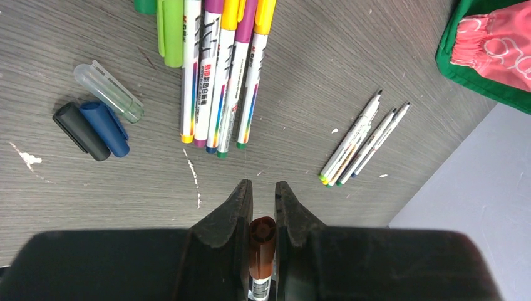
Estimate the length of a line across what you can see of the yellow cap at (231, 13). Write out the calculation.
Physical size ≈ 1.3 cm
Edges: (222, 12), (243, 16)
Size in the image = sqrt((243 - 222)^2 + (16 - 12)^2) = 21 px
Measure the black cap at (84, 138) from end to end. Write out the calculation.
Physical size ≈ 4.0 cm
Edges: (61, 108), (101, 160)
Size in the image = sqrt((101 - 61)^2 + (160 - 108)^2) = 66 px
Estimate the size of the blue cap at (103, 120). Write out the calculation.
Physical size ≈ 4.0 cm
Edges: (90, 102), (128, 153)
Size in the image = sqrt((128 - 90)^2 + (153 - 102)^2) = 64 px
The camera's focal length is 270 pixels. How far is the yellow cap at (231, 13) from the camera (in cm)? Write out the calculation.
Depth = focal length * physical size / size in the image = 270 * 1.3 / 21 = 16.7 cm
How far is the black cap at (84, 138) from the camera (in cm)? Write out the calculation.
Depth = focal length * physical size / size in the image = 270 * 4.0 / 66 = 16.4 cm
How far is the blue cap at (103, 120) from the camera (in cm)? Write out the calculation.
Depth = focal length * physical size / size in the image = 270 * 4.0 / 64 = 16.9 cm
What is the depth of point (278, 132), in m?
0.272
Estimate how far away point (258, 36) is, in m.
0.187
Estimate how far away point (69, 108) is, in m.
0.150
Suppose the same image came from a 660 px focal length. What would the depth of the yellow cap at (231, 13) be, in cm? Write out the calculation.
Depth = focal length * physical size / size in the image = 660 * 1.3 / 21 = 40.9 cm
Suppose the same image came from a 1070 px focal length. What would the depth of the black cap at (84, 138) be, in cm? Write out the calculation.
Depth = focal length * physical size / size in the image = 1070 * 4.0 / 66 = 64.8 cm
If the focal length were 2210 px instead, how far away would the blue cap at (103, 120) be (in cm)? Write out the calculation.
Depth = focal length * physical size / size in the image = 2210 * 4.0 / 64 = 138.1 cm
